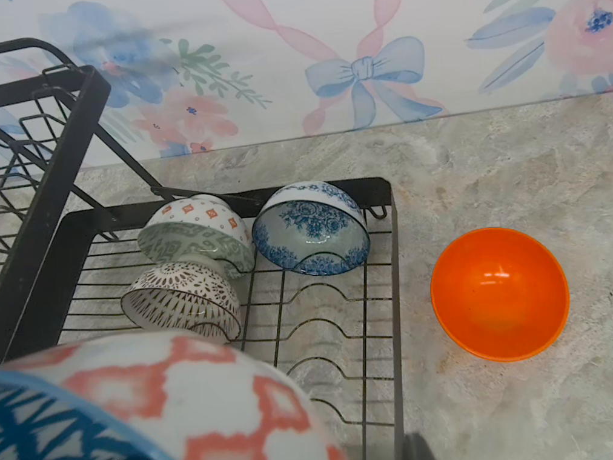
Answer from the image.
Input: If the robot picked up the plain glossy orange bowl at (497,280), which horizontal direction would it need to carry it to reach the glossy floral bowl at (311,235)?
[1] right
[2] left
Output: 2
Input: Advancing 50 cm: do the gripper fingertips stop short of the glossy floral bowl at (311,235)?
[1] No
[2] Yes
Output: 1
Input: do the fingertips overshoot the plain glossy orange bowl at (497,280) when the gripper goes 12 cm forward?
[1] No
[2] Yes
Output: 1
